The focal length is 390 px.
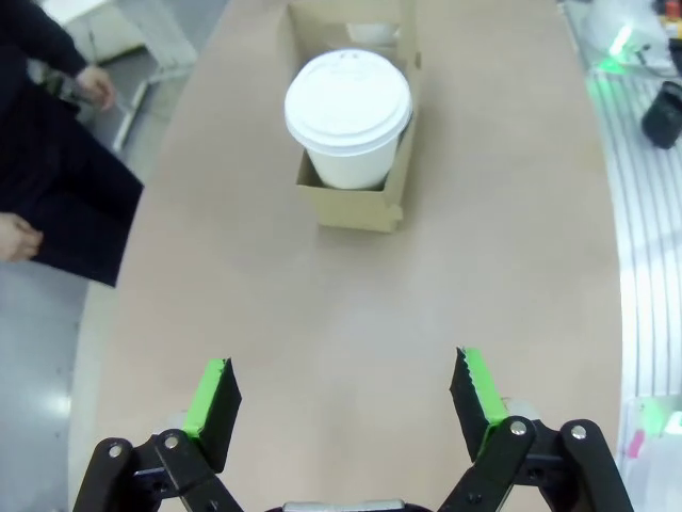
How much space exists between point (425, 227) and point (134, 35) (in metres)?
2.191

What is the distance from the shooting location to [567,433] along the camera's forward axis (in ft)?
0.278

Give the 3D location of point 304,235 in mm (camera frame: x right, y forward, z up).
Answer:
(-40, 421, 29)

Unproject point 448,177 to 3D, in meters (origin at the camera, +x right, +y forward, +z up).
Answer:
(0.118, 0.407, 0.092)

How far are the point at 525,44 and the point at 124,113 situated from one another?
1973 millimetres

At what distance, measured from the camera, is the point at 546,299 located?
0.344 meters

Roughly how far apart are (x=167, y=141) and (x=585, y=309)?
58.1 centimetres

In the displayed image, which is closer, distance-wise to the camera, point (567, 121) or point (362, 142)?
point (362, 142)

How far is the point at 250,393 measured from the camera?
1.237 ft

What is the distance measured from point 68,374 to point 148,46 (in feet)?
5.305

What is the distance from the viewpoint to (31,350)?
4.851 feet

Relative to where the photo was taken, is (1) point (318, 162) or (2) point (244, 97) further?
(2) point (244, 97)

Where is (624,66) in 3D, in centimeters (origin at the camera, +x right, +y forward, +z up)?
(58.1, 56.4, 39.9)

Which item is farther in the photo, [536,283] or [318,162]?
[536,283]

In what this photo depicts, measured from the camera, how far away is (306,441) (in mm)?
351

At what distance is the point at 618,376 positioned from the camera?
0.302m

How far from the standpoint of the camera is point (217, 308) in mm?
415

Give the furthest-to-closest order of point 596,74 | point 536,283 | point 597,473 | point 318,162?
point 596,74 > point 536,283 > point 318,162 > point 597,473

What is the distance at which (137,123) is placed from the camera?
1736mm

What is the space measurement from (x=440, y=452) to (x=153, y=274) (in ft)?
1.266

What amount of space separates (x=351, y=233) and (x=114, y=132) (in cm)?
187.0

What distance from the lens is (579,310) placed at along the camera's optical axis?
33.3 centimetres

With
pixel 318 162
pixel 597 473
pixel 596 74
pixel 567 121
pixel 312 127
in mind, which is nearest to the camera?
pixel 597 473
